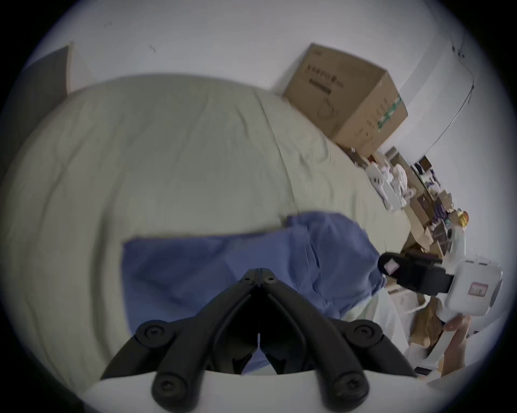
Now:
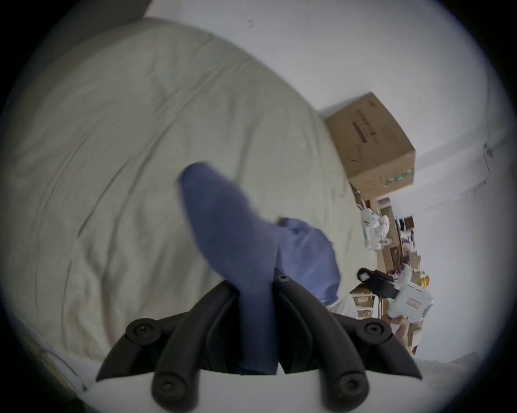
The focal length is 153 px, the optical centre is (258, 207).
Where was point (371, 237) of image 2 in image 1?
[388, 194]
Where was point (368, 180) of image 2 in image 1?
[356, 131]
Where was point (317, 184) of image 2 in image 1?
[270, 157]
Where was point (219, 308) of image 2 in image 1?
on the gripper
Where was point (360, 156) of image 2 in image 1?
[333, 109]
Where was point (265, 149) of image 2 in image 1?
[163, 148]
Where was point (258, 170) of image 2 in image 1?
[146, 177]
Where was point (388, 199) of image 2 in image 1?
[393, 148]
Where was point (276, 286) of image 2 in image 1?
on the gripper
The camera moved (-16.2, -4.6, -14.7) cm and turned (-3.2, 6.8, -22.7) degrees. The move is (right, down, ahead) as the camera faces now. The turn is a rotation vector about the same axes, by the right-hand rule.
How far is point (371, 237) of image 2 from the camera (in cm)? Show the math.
Same point in image 1: (388, 194)
Lens distortion: too large to triangulate
Estimated depth ≈ 77.5 cm
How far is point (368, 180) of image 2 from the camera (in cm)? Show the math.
Same point in image 1: (356, 131)
Lens distortion: too large to triangulate
Estimated depth ≈ 83.7 cm
